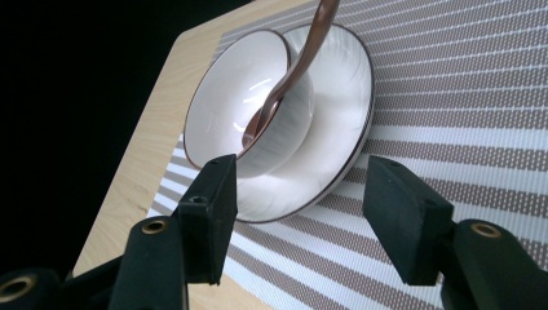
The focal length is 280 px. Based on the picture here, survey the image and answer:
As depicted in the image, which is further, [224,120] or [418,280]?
[224,120]

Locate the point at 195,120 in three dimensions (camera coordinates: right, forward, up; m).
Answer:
(-0.068, 0.246, 0.030)

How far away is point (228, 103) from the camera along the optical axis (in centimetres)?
25.6

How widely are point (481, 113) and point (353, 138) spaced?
0.251 ft

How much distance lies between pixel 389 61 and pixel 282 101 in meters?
0.107

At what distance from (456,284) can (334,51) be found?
0.694 feet

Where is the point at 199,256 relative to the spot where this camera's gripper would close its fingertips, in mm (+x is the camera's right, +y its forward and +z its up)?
(-28, -38, -20)

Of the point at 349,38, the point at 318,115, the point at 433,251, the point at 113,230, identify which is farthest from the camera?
the point at 113,230

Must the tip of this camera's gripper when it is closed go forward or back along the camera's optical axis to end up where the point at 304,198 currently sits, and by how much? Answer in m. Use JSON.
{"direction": "forward", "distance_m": 0.096}

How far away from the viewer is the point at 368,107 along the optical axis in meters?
0.178

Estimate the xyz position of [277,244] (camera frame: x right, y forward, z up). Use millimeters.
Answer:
(3, 227, -73)

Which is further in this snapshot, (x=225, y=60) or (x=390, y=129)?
(x=225, y=60)

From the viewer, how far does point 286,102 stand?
0.566ft

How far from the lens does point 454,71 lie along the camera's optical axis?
18.3 cm

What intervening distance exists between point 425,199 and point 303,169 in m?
0.157

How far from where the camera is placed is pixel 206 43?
1.545 feet

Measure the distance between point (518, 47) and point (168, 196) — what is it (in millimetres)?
369

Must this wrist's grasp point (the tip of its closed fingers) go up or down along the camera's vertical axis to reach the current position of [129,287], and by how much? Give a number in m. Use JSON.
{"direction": "down", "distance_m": 0.017}

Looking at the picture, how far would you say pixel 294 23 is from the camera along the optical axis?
32.3 centimetres

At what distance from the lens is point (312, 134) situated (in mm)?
234

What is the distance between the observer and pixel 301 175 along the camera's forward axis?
22.6 cm

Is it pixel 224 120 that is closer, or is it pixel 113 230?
pixel 224 120

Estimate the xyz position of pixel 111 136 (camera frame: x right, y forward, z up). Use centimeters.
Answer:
(-38.9, 67.3, 4.5)

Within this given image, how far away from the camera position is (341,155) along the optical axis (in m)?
0.205

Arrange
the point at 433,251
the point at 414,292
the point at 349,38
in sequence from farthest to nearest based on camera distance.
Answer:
the point at 349,38 → the point at 414,292 → the point at 433,251

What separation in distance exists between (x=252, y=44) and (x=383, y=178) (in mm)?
176

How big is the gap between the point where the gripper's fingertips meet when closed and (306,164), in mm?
115
